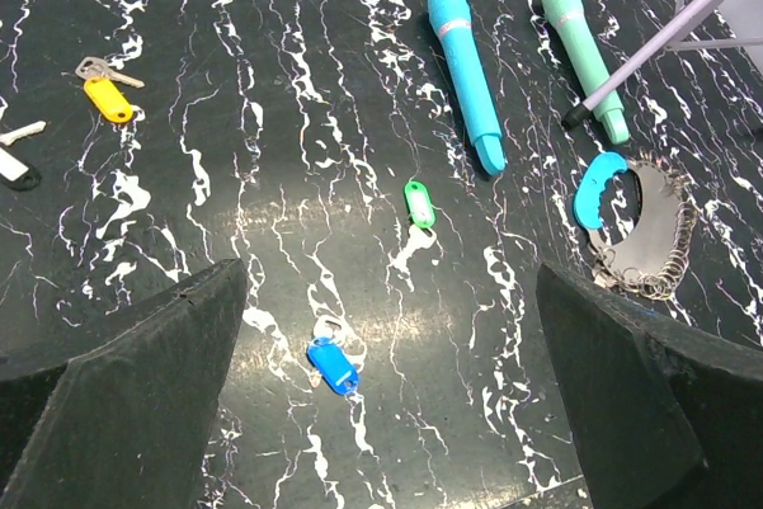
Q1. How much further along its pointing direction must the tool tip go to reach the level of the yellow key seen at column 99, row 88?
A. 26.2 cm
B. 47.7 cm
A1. A.

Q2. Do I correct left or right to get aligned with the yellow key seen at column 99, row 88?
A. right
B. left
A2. B.

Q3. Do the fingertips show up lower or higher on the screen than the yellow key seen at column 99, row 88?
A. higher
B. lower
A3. B.

